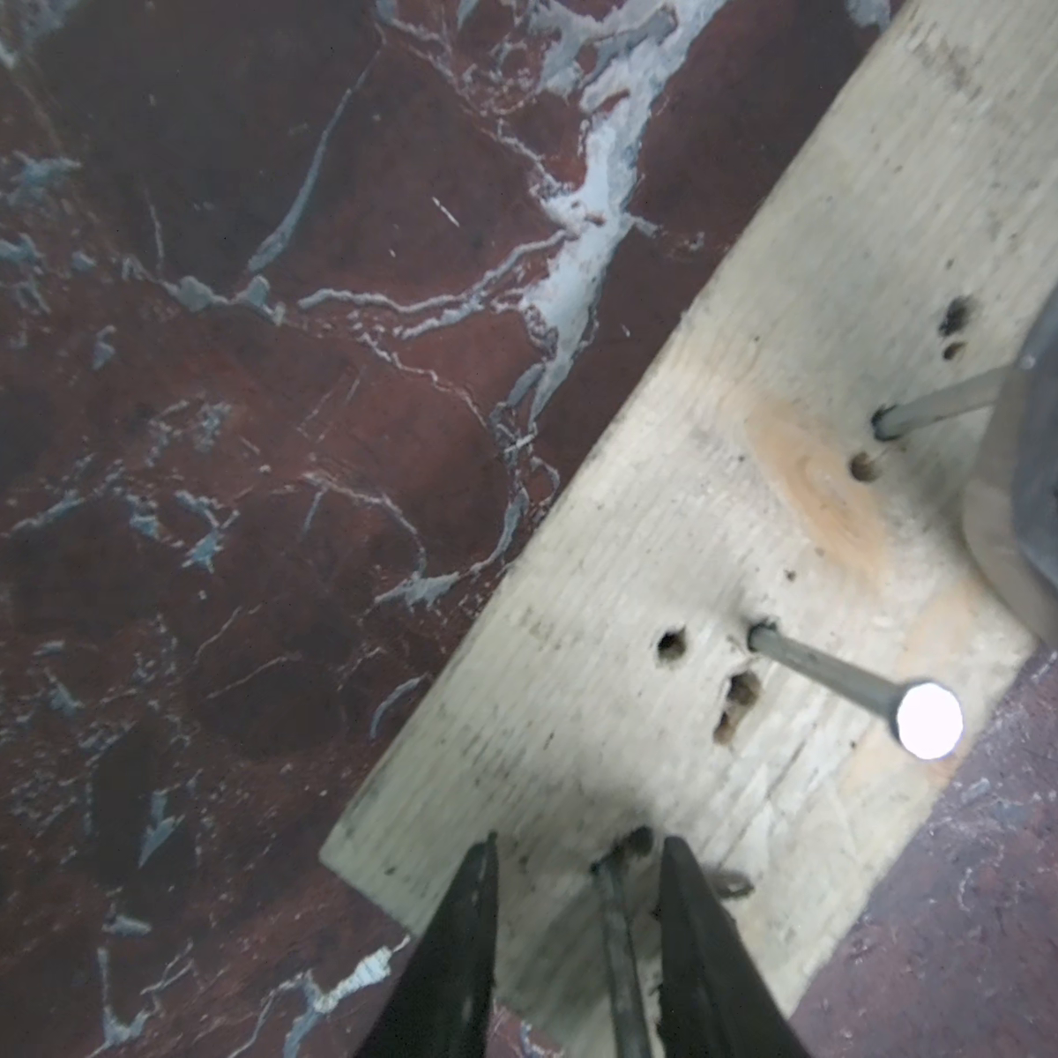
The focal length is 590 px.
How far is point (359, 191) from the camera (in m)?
0.139
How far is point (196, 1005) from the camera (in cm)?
13.6
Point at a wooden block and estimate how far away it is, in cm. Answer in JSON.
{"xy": [716, 523], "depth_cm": 10.0}
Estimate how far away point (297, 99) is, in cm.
13.9
